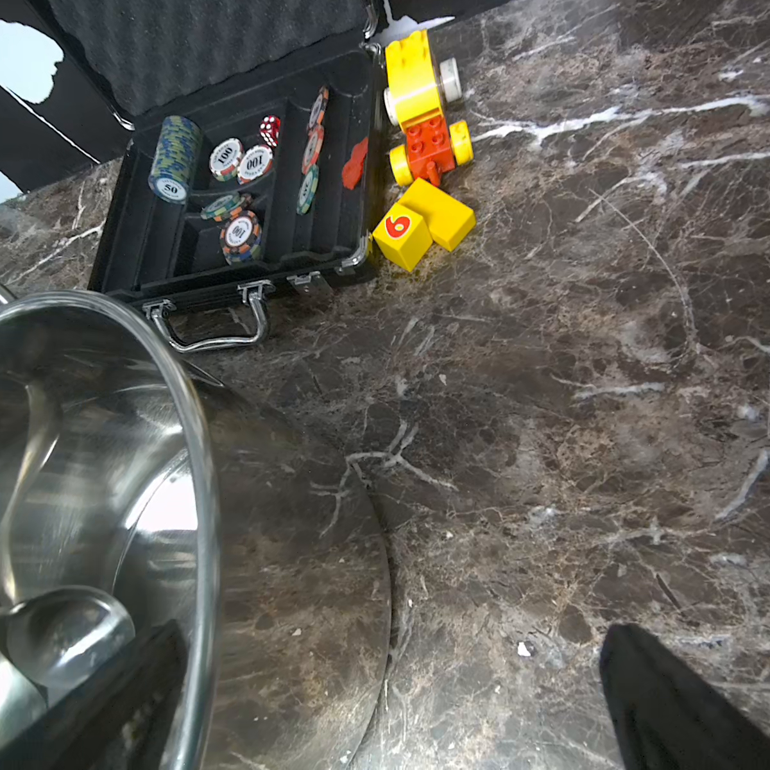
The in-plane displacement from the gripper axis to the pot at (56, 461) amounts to 212 mm left and 70 mm down.
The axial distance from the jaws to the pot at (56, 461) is 164 mm.
